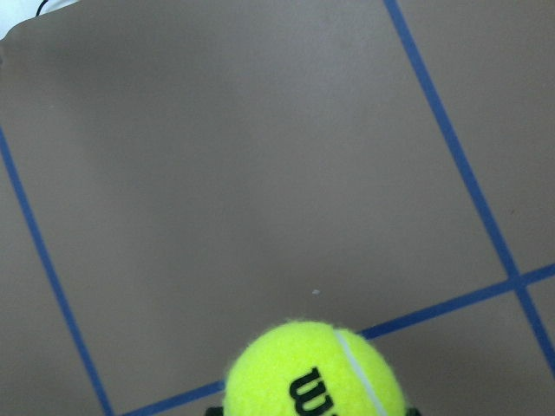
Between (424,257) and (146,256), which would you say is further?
(146,256)

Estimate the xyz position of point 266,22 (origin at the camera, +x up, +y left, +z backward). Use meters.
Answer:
(0.174, 0.010, -0.377)

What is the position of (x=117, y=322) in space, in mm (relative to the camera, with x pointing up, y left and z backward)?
(-118, 163, -406)

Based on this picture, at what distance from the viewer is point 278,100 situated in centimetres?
37.5

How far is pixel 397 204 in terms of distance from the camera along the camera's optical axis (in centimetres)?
35.6

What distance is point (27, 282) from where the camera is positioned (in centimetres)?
42.5

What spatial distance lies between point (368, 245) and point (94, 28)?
1.149ft

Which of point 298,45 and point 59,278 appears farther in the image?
point 59,278

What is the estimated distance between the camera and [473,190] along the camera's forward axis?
34.4 cm

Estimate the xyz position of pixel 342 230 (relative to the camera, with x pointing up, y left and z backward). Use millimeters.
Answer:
(-22, -59, -364)

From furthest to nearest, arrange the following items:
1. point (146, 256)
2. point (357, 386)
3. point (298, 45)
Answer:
point (146, 256) → point (298, 45) → point (357, 386)

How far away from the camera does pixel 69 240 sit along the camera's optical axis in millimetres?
416

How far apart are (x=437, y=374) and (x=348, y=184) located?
0.18 m

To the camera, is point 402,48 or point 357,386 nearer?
point 357,386

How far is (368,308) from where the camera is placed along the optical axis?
1.184ft

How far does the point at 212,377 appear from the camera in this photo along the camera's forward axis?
1.273 ft

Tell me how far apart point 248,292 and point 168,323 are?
88 mm

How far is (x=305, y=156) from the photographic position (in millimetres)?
370

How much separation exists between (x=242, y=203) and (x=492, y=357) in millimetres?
258

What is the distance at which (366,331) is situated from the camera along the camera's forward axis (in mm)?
361

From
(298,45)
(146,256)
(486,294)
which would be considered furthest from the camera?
(146,256)

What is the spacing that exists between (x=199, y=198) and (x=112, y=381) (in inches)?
8.24

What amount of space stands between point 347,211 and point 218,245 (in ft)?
0.41
